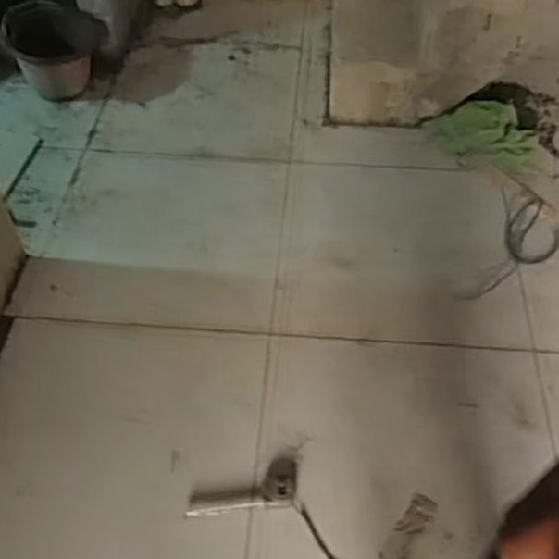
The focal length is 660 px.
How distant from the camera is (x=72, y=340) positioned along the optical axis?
160.4 cm

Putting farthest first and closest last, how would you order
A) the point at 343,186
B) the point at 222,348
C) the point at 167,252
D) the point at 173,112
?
1. the point at 173,112
2. the point at 343,186
3. the point at 167,252
4. the point at 222,348

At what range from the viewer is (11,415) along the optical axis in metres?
1.471

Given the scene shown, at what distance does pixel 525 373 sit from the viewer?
156.3cm

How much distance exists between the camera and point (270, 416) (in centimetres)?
147.8

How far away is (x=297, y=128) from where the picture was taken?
2.145 metres

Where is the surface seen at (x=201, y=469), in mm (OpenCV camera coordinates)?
(-163, 398, 1392)

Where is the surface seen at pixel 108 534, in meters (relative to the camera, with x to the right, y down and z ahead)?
(-0.330, 0.493, 1.293)

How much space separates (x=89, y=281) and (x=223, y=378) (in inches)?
18.50

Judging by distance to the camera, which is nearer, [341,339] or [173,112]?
[341,339]

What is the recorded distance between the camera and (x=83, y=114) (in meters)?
2.227

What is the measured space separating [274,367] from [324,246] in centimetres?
40.6

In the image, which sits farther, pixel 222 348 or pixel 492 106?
pixel 492 106

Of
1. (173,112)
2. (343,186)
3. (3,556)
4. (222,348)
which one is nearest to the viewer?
(3,556)

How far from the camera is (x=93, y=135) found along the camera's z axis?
84.34 inches

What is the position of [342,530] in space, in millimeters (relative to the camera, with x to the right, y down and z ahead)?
(126, 497, 1317)

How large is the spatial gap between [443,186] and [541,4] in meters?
0.556

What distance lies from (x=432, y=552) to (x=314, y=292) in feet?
2.219

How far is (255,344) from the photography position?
1604 millimetres

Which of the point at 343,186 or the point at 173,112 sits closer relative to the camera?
the point at 343,186

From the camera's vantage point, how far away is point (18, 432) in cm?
143.9

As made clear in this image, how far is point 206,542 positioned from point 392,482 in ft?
1.304

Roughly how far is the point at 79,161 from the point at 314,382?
1.075m
